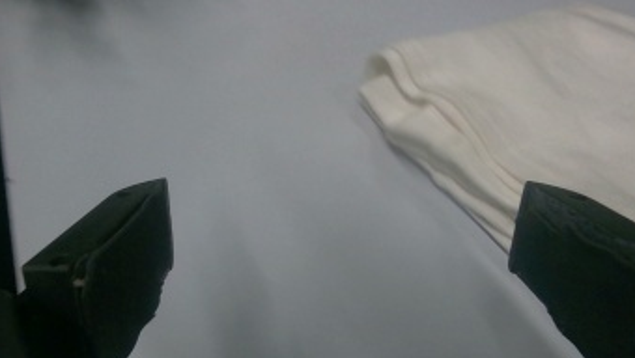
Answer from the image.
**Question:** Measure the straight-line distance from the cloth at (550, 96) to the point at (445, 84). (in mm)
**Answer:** The distance is about 48 mm.

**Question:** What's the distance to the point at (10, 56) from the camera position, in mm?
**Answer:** That's 233 mm.

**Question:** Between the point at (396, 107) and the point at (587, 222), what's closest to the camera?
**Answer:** The point at (587, 222).

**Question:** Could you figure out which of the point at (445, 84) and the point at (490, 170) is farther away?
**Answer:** My answer is the point at (445, 84).

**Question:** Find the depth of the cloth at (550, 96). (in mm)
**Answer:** Looks like 188 mm.

